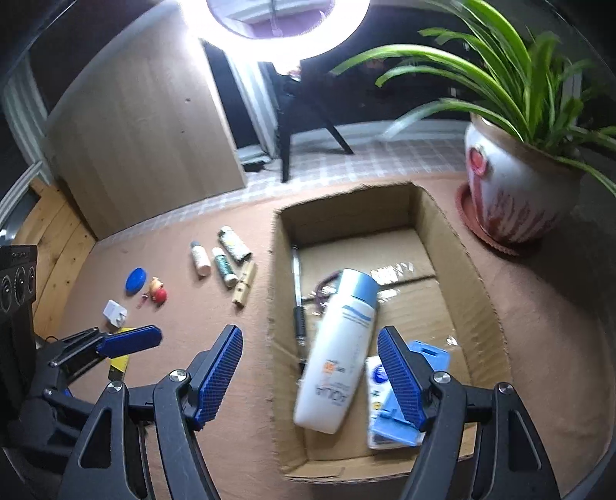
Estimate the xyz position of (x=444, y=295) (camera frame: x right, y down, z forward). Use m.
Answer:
(0.137, 0.030, 0.211)

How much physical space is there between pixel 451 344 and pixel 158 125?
1.824 feet

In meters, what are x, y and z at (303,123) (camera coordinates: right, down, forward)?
(-0.011, -0.311, 0.451)

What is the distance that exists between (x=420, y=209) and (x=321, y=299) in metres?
0.149

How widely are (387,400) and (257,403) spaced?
0.124 m

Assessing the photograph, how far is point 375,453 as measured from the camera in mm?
144

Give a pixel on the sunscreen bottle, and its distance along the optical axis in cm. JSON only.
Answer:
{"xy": [339, 350], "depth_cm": 17.2}

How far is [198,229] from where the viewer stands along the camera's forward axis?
0.378 m

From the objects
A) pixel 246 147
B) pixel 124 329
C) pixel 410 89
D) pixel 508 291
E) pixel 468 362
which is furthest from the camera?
pixel 246 147

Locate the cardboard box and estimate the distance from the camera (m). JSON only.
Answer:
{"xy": [477, 284], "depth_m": 0.156}

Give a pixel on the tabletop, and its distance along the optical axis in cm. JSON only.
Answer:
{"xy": [185, 307], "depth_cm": 28.5}

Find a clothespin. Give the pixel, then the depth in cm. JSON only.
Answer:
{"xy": [244, 287], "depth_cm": 26.9}

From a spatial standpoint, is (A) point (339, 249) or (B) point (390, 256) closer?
(B) point (390, 256)

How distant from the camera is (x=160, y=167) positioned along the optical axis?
0.386 m

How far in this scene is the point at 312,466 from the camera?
0.134 m

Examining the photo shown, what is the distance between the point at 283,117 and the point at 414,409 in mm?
405

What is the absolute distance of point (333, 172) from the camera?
392mm

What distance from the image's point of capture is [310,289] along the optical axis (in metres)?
0.253

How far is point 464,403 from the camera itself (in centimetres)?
5.5

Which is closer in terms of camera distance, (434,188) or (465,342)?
(465,342)

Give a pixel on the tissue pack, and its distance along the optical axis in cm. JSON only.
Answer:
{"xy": [375, 389], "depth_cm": 15.4}

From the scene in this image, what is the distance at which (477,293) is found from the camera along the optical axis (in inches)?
6.15
